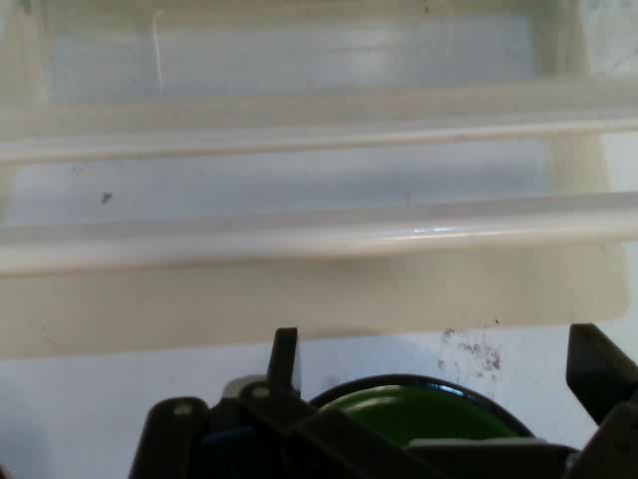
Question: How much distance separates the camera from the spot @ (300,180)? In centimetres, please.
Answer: About 40.1 cm.

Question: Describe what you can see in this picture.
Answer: Pale bars run across the view in front of a white and beige surface with some dark scuff marks. At the bottom, black gripper parts partly cover a green object with a dark rim.

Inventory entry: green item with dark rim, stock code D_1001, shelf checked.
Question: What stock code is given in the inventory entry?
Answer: D_1001

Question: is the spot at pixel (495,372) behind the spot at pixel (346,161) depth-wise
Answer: Nope.

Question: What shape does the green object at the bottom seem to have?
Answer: It looks round, with a curved dark rim.

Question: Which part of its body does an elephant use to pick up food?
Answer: An elephant uses its trunk to pick up food.

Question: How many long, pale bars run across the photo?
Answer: Two bars

